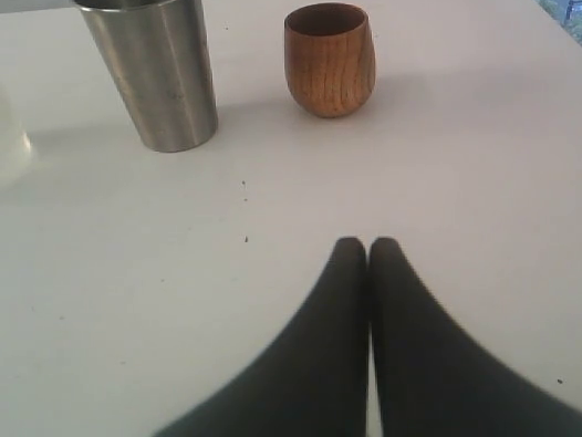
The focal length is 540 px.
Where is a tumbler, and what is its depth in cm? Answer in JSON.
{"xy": [151, 55], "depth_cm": 38.2}
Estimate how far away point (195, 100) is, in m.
0.43
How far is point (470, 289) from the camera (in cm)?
32.6
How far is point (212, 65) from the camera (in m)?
0.57
